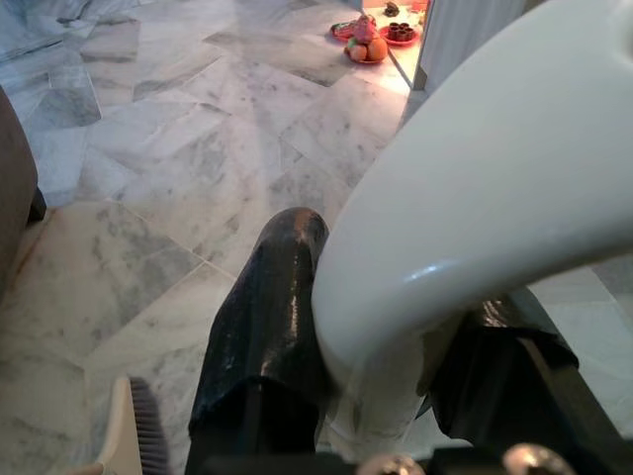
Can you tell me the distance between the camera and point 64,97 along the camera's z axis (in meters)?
1.342

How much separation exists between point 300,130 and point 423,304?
4.025ft

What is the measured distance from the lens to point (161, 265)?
935 millimetres

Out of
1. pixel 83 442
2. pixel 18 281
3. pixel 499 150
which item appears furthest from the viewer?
pixel 18 281

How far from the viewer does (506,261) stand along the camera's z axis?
6.0 centimetres

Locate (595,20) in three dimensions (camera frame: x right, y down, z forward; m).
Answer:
(0.039, -0.029, 0.056)

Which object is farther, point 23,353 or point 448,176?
point 23,353

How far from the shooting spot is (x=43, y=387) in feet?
2.596

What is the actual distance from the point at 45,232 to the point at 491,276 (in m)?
1.162

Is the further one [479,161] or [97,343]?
[97,343]

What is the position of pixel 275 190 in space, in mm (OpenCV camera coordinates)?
(-112, -109, 1086)

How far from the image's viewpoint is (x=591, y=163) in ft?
0.176

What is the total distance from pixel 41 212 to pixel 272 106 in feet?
2.397

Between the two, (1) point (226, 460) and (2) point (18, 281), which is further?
(2) point (18, 281)

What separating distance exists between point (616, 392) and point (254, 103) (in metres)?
1.214

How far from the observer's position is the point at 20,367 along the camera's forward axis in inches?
31.97

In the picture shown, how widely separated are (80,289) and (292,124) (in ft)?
2.455

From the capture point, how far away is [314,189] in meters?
1.090

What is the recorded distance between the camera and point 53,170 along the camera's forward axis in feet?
3.687

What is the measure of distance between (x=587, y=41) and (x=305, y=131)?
4.013ft

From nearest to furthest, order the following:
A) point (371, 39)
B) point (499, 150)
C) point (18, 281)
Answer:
point (499, 150) → point (18, 281) → point (371, 39)

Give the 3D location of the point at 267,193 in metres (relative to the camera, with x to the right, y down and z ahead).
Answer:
(-0.132, -0.100, 1.078)

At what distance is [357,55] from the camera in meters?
1.470
